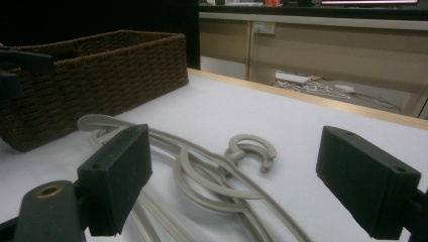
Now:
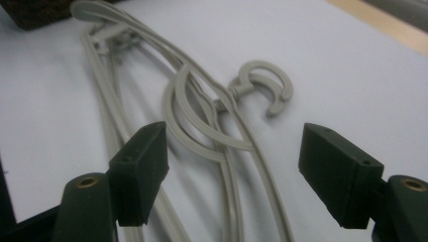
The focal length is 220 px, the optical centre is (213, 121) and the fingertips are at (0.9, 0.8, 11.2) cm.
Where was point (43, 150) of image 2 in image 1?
out of view
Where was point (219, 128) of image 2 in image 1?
[230, 186]
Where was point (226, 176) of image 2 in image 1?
[254, 222]
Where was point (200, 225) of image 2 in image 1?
out of view
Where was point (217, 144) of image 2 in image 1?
[234, 199]
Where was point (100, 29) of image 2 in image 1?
[104, 133]
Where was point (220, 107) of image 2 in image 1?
[224, 171]
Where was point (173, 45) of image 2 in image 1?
[169, 134]
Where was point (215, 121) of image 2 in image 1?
[225, 181]
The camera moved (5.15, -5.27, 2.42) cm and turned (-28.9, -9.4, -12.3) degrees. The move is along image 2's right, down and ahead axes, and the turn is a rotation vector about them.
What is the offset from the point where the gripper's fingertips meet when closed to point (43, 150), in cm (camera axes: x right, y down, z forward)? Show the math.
In image 1: out of view, so can't triangulate
Depth by eye ≈ 22.0 cm
Right of the camera = (x - centre x) * depth / focal length = (43 - 213) * 22.0 / 220 = -17.0 cm
Down from the camera = (y - centre y) * depth / focal length = (150 - 121) * 22.0 / 220 = 2.9 cm
From the fingertips = (right, down, depth) - fingertips = (-17.0, 2.9, 22.0) - (0.9, 0.8, 11.2) = (-17.9, 2.1, 10.8) cm
Between the fingers? no
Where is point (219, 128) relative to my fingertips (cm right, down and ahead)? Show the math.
In image 1: (230, 186)
Lens distortion: small
With the camera's turn undone = (230, 186) rotated by (28.9, 9.4, 12.3) degrees = (264, 79)
Disparity in y = 79 - 128 = -49 px
Pixels from centre = 79 - 121 = -42 px
Depth = (focal length * move down - pixels from centre * move ahead) / disparity = (220 * (-5.27) - (-42) * 2.42) / (-49) = (-1159.4 - (-101.64)) / (-49) = -1057.76 / (-49) = 21.6 cm
Right of the camera = (x - centre x) * depth / focal length = (219 - 213) * 21.6 / 220 = 0.6 cm
Down from the camera = (y - centre y) * depth / focal length = (128 - 121) * 21.6 / 220 = 0.7 cm
From the fingertips = (right, down, depth) - fingertips = (0.6, 0.7, 21.6) - (0.9, 0.8, 11.2) = (-0.3, -0.1, 10.4) cm
Between the fingers? no
